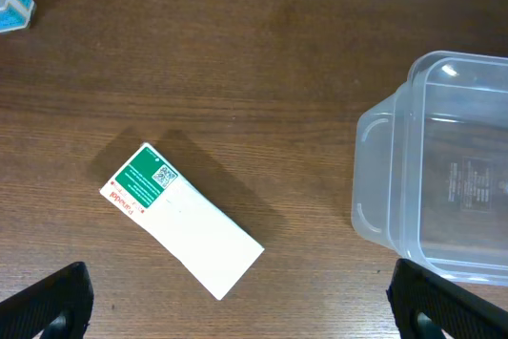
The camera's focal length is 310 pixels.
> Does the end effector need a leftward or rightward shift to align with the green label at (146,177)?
left
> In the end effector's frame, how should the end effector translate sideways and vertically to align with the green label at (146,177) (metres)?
left by 0.072 metres and down by 0.035 metres
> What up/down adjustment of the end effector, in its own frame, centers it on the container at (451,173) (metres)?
down by 0.055 metres
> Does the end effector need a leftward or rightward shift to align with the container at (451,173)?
right
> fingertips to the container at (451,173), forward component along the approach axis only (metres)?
0.178 metres
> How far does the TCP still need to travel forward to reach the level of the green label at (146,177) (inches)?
5.2 inches
